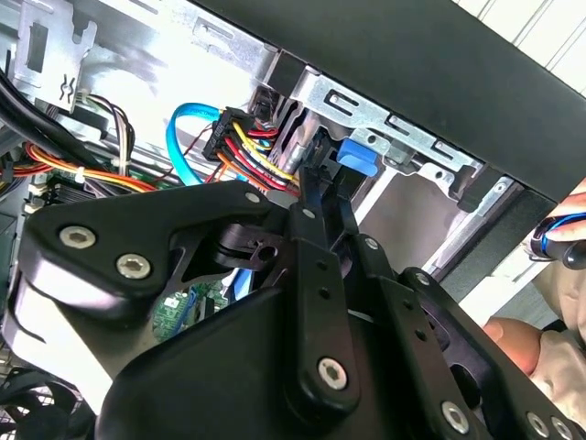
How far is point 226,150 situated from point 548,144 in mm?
126

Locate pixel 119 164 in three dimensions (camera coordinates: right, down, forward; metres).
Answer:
(-0.115, -0.035, 0.239)

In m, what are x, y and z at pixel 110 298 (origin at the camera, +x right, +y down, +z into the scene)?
(-0.033, 0.015, 0.066)

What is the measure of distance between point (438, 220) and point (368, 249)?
0.081m

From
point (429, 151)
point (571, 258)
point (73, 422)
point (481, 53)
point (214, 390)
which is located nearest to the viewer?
point (214, 390)

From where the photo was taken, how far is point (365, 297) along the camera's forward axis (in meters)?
0.104

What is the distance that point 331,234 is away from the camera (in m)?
0.136

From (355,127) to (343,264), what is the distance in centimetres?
5.4

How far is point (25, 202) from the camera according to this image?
0.314 metres

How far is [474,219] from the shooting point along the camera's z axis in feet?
0.522

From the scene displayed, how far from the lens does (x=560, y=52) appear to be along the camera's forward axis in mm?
291

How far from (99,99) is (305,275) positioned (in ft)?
0.729

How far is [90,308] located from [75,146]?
0.171m

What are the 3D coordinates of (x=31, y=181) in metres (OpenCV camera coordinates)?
(-0.210, -0.029, 0.288)

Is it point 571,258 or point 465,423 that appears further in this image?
point 571,258

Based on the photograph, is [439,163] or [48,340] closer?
[48,340]

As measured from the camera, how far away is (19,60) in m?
0.207

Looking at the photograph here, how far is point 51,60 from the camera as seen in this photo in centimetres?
20.9

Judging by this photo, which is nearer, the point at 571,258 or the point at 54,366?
the point at 54,366

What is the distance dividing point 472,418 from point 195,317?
308 mm

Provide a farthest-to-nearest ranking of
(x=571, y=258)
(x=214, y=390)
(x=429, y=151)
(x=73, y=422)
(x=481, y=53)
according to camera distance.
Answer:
(x=571, y=258)
(x=73, y=422)
(x=429, y=151)
(x=481, y=53)
(x=214, y=390)

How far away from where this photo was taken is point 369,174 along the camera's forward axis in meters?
0.151

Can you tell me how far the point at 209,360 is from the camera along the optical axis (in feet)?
0.212
